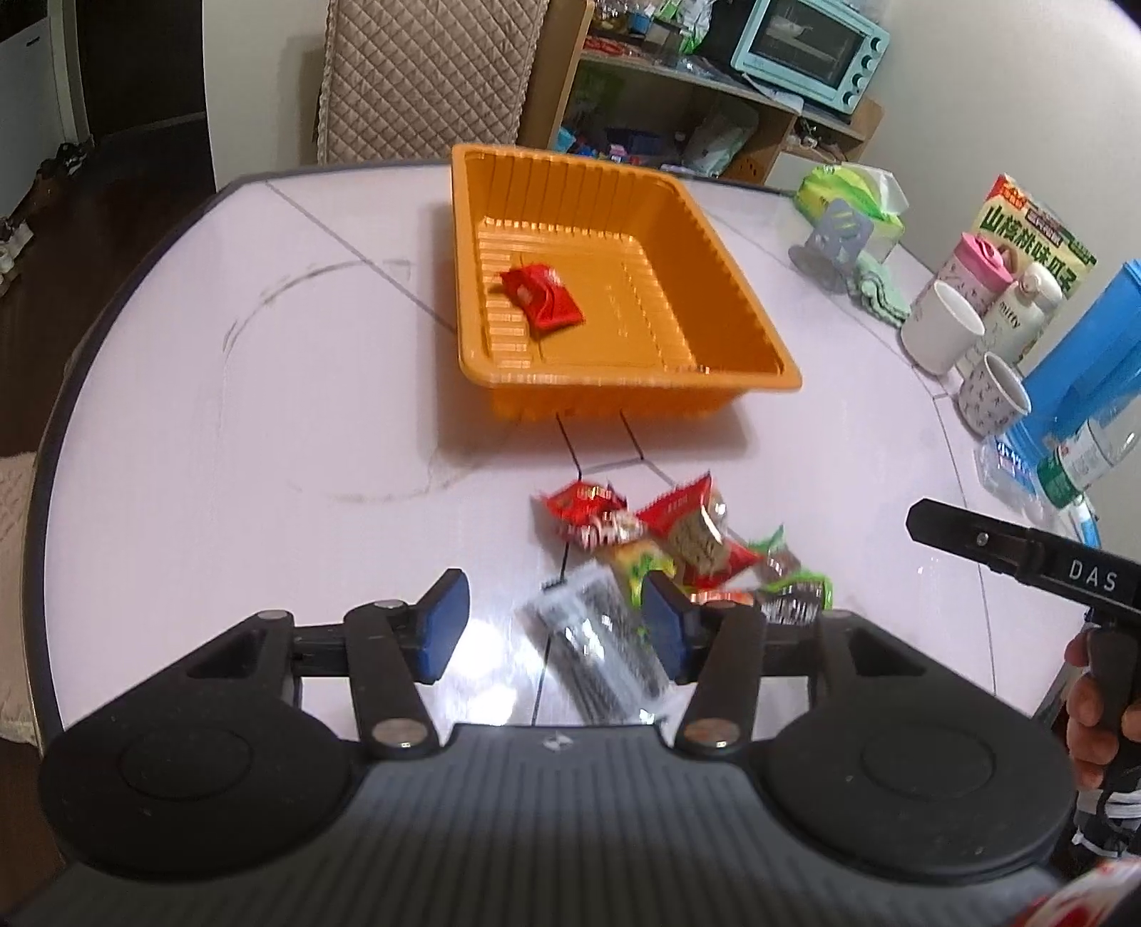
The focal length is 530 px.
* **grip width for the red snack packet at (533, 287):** 4 centimetres
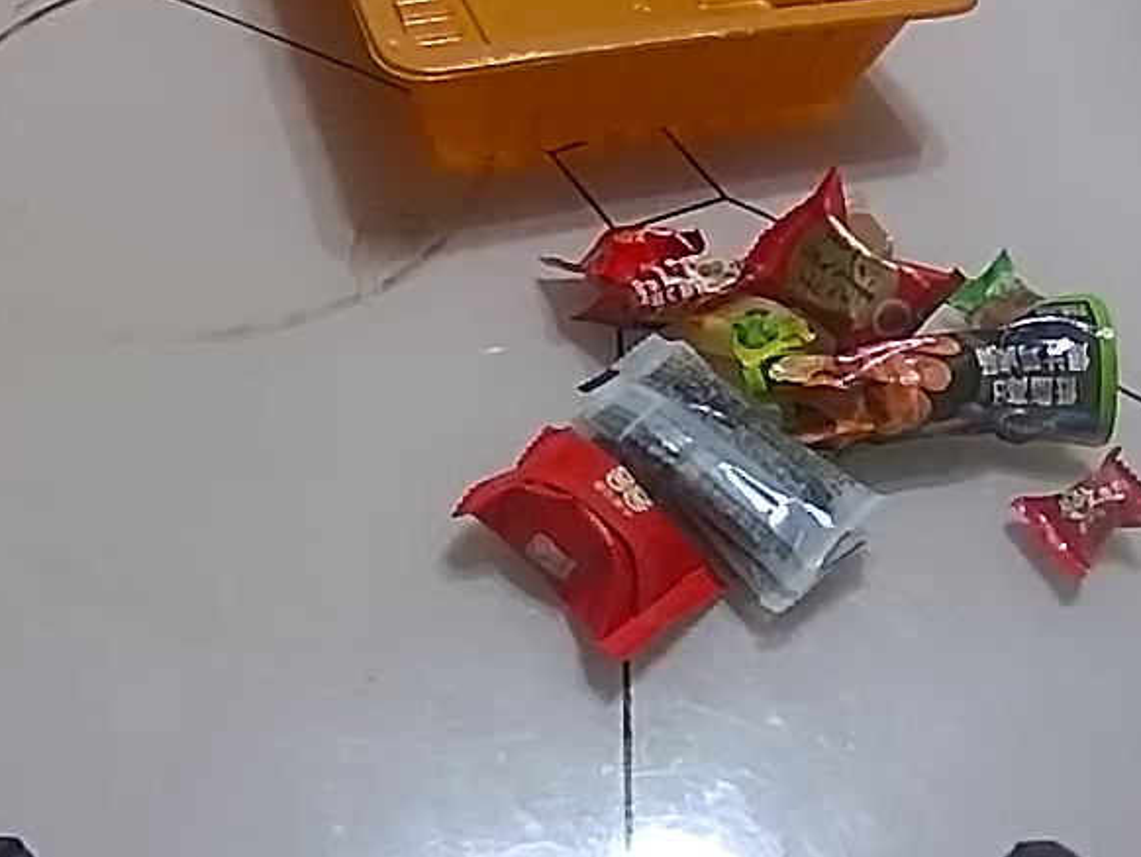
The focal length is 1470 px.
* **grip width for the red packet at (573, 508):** 3 centimetres
